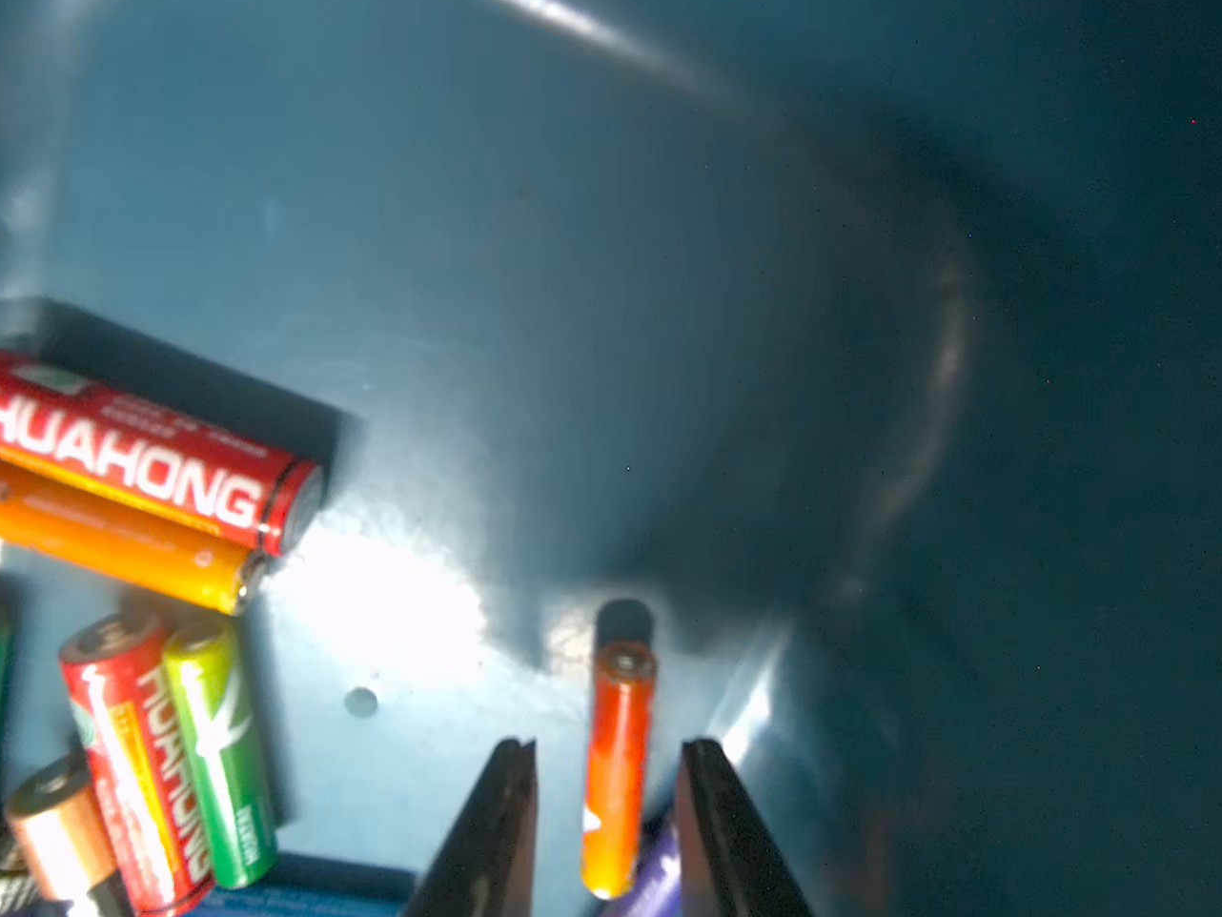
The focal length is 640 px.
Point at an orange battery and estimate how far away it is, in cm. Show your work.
Location: (10, 502)
Endpoints: (94, 570), (116, 502)
Apparent size = √((116 − 94)² + (570 − 502)²) = 71 px
Physical size ≈ 1.0 cm
Depth = focal length × physical size ÷ apparent size = 640 × 1.0 ÷ 71 = 9.0 cm
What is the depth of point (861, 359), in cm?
9.9
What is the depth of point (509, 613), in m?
0.110
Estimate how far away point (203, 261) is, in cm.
9.4
